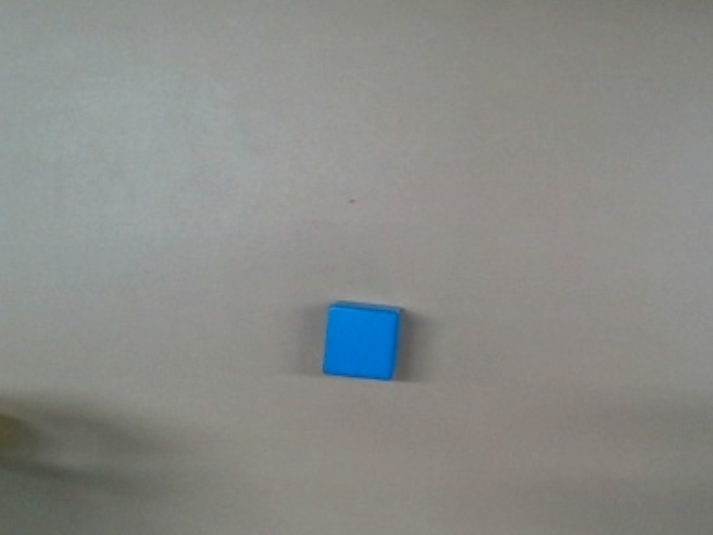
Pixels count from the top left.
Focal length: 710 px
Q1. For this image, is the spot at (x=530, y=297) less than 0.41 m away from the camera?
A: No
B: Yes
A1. A

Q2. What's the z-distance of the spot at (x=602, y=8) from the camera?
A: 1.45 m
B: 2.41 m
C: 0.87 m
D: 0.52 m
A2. D

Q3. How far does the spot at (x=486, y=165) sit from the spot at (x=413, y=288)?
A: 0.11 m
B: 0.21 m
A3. A

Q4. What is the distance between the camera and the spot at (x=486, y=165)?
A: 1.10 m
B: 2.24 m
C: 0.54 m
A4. C

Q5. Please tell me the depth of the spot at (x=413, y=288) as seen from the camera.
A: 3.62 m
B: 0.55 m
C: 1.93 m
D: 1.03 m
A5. B

